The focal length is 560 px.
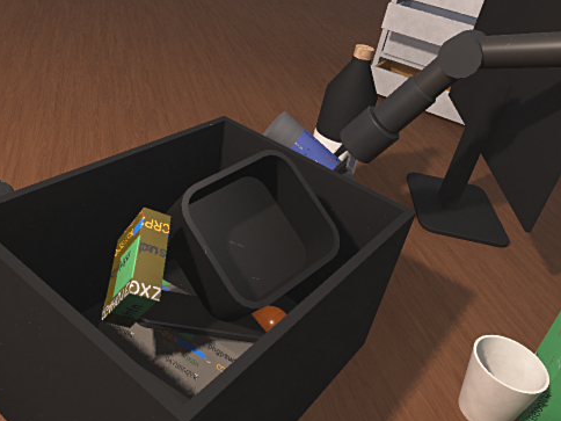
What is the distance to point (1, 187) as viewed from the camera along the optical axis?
26.61 inches

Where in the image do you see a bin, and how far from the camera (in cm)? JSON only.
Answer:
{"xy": [249, 234], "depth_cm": 64.3}

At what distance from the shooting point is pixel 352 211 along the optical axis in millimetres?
717

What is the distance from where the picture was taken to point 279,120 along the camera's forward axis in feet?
2.839

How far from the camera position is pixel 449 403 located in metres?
0.748

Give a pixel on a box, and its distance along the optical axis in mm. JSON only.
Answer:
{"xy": [137, 269], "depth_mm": 484}

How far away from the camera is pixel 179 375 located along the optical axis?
592 millimetres

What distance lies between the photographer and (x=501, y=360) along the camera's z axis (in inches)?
29.46

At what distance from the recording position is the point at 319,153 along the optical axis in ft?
2.888

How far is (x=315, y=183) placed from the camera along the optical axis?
73.4 centimetres
